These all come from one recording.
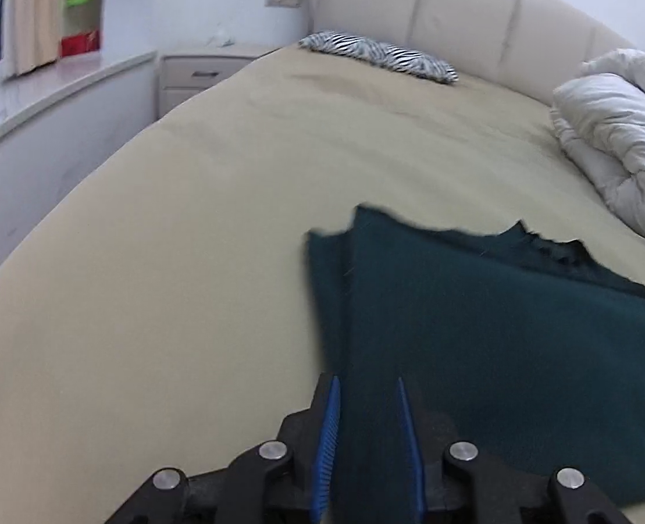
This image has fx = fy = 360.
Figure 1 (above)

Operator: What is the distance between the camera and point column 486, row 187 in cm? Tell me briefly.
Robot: Maybe 43.6 cm.
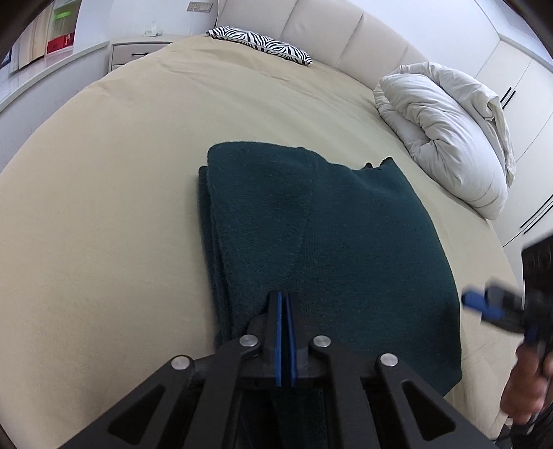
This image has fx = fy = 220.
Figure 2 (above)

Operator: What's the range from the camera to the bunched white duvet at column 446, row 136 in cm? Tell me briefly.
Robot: Close to 43.5 cm.
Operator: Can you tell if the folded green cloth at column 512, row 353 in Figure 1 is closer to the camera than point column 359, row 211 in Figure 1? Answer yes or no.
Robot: Yes.
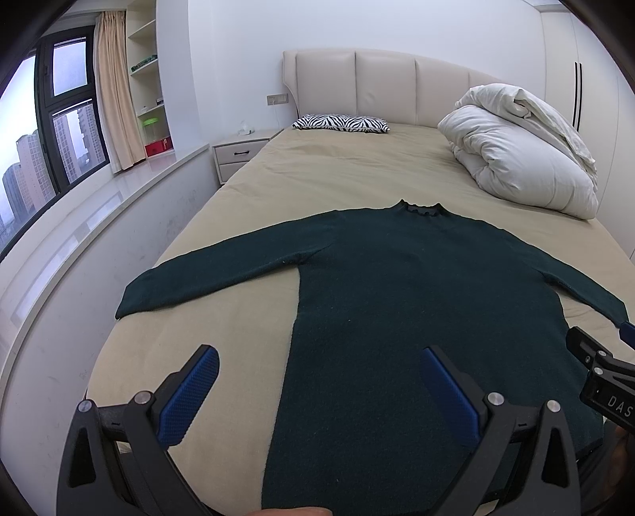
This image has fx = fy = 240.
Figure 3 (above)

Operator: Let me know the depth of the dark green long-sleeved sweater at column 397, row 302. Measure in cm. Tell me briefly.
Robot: 30.1 cm, roughly.
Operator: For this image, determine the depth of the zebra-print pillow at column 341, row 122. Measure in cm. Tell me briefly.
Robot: Approximately 125.5 cm.
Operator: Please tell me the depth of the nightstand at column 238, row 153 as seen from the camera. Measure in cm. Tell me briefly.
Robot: Around 156.8 cm.
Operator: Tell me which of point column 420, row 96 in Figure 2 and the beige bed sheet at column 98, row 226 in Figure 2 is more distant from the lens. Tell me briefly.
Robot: Point column 420, row 96 in Figure 2 is further.
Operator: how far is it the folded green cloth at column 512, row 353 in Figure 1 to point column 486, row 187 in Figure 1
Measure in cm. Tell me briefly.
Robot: Roughly 29.9 cm in a straight line.
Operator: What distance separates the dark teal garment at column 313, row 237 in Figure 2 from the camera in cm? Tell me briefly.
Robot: I'd say 13.8 cm.
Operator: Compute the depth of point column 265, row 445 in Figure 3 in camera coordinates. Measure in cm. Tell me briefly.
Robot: Approximately 18.9 cm.
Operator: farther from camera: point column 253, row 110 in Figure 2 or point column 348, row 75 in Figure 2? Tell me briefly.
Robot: Point column 348, row 75 in Figure 2, by depth.
